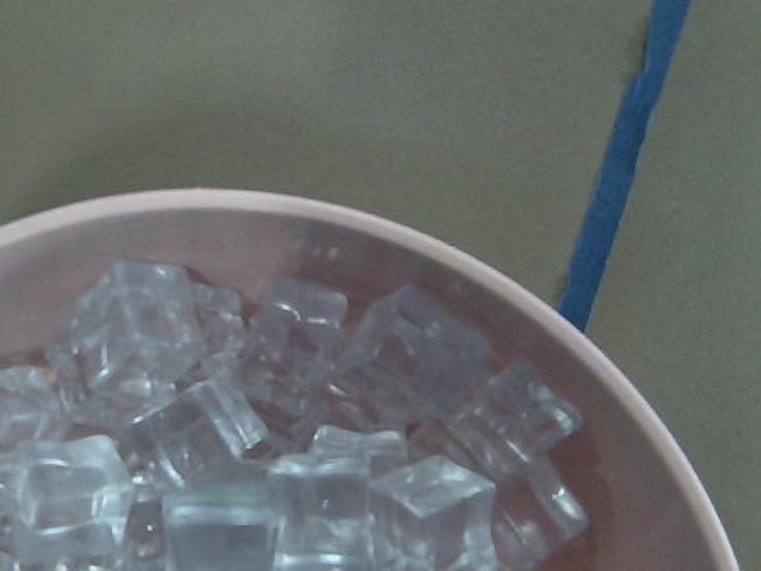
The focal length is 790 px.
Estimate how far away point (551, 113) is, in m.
0.232
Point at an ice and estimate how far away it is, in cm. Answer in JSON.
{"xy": [219, 525], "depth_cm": 16.2}
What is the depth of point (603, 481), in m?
0.169
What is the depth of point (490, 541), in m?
0.178
